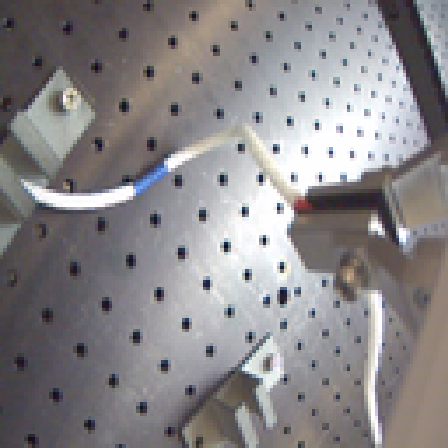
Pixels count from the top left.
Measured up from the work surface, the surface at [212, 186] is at 0.0 centimeters.
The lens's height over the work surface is 19.2 centimeters.
